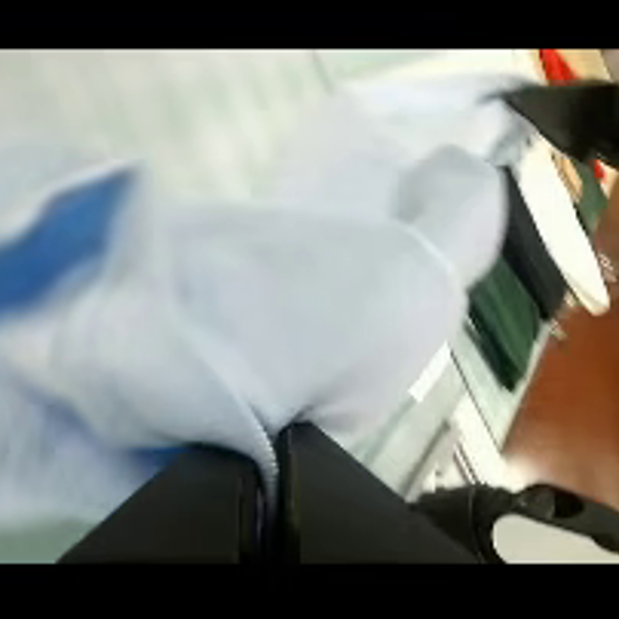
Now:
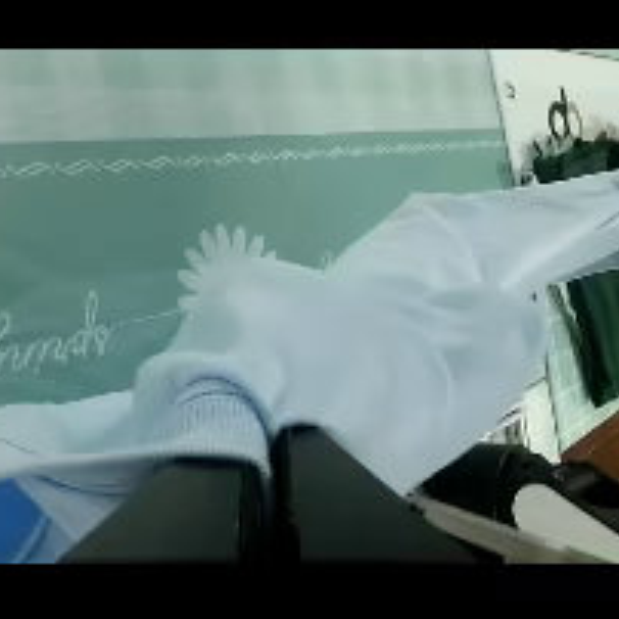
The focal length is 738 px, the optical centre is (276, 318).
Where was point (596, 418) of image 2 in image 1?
[513, 401]
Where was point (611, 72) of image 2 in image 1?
[425, 79]
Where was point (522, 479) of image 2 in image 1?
[493, 515]
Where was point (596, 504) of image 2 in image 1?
[560, 516]
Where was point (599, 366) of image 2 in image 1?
[503, 356]
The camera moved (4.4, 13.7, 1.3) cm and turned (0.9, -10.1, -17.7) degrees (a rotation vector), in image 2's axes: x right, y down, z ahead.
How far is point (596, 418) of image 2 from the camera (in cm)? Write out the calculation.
In image 1: (513, 401)
Lens distortion: small
Corrected for the turn = (513, 401) rotated by (-0.9, 10.1, 17.7) degrees = (623, 513)
Disparity in y = 513 - 418 = 95 px
Pixels from centre = 513 - 318 = 195 px
Depth = (focal length * move down - pixels from centre * move ahead) / disparity = (738 * 13.7 - 195 * 1.3) / 95 = (10110.6 - 253.5) / 95 = 9857.1 / 95 = 103.8 cm
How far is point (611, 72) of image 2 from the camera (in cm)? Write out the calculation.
In image 1: (425, 79)
Lens distortion: small
Corrected for the turn = (425, 79) rotated by (-0.9, 10.1, 17.7) degrees = (633, 158)
Disparity in y = 158 - 72 = 86 px
Pixels from centre = 158 - 318 = -160 px
Depth = (focal length * move down - pixels from centre * move ahead) / disparity = (738 * 13.7 - (-160) * 1.3) / 86 = (10110.6 - (-208)) / 86 = 10318.6 / 86 = 120.0 cm
